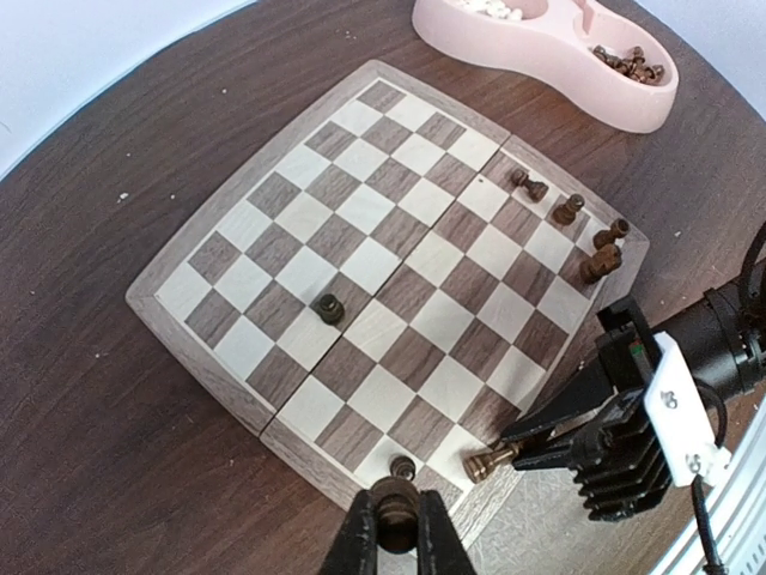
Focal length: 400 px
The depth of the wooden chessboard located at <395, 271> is twenty-six centimetres.
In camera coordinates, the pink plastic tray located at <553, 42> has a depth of thirty-one centimetres.
